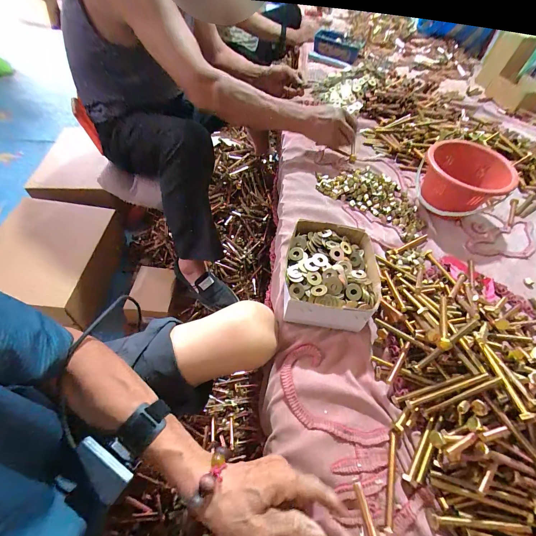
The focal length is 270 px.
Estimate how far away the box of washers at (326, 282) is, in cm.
46.9
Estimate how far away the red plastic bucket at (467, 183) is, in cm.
61.5
